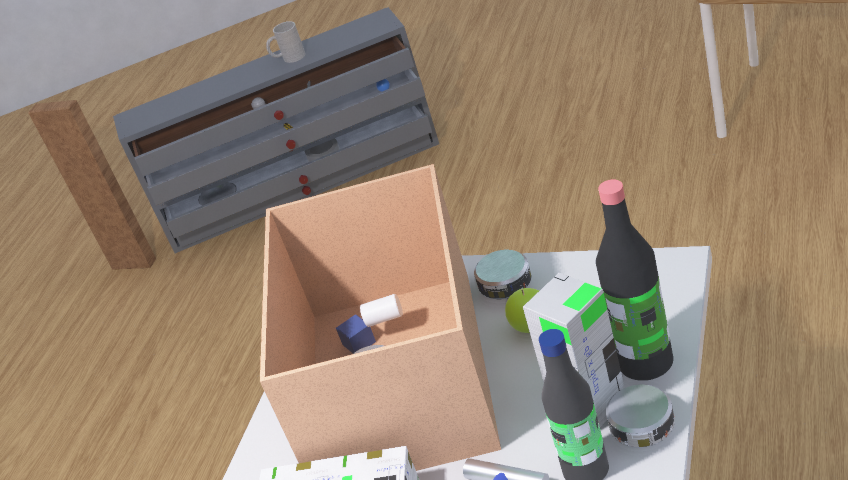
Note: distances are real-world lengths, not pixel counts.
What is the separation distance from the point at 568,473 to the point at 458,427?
156 millimetres

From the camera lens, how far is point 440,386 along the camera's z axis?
150.6 centimetres

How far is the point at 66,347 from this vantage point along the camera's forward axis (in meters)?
3.420

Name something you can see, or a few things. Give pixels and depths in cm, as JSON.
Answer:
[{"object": "bottle", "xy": [632, 291], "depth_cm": 151.8}, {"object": "cylinder", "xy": [381, 310], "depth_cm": 176.3}]

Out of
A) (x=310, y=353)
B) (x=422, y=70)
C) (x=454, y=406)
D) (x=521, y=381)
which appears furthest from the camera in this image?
(x=422, y=70)

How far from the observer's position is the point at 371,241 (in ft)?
5.989

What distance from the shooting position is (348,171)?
3694mm

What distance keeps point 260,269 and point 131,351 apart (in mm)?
435

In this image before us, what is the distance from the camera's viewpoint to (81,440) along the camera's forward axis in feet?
10.113

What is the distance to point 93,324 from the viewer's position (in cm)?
347.6

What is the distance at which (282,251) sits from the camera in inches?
70.41

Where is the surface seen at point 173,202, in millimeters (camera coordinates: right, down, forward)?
(-751, -112, 3569)

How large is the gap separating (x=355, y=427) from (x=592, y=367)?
1.029ft

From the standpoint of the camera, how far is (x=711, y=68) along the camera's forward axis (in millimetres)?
3267

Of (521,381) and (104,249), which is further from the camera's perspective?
(104,249)

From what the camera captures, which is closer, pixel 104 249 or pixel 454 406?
pixel 454 406

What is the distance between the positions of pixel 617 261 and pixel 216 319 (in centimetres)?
202.6

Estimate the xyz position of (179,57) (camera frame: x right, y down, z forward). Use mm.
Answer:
(-980, -732, 4774)
